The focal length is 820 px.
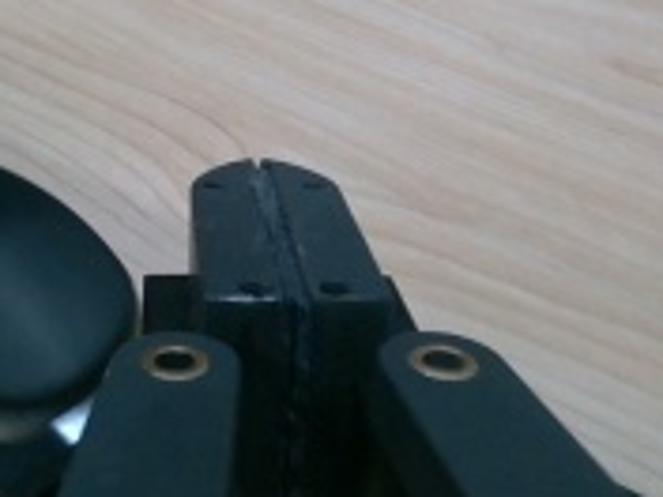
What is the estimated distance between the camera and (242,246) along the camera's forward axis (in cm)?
8.4

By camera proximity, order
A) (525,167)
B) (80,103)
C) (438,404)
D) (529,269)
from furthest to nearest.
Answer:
1. (80,103)
2. (525,167)
3. (529,269)
4. (438,404)

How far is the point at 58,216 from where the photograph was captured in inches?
4.74

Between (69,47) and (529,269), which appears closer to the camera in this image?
(529,269)

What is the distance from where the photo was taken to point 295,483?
80mm

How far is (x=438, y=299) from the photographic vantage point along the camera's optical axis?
0.767 feet

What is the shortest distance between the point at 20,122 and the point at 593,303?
19.4 centimetres

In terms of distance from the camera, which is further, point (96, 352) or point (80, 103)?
point (80, 103)

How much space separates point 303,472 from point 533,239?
7.04 inches

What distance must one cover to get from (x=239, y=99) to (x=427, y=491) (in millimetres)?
237

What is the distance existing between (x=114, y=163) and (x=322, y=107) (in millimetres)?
73

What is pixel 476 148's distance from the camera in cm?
27.0

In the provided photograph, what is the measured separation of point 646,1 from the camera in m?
0.316

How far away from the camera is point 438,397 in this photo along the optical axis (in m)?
0.068

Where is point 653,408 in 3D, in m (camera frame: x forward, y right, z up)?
(0.215, 0.075, -0.037)

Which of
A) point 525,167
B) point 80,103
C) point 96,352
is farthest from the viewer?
point 80,103

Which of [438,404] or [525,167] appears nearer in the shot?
[438,404]

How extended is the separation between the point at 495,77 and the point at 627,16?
59 millimetres

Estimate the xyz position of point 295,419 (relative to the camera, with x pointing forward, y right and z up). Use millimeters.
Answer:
(79, -4, -16)

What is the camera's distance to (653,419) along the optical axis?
0.700ft

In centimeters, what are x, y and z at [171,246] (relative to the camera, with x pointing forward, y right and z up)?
(24.5, -4.9, 0.1)

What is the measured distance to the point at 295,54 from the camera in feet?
0.988

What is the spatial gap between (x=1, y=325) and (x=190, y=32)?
0.224 metres
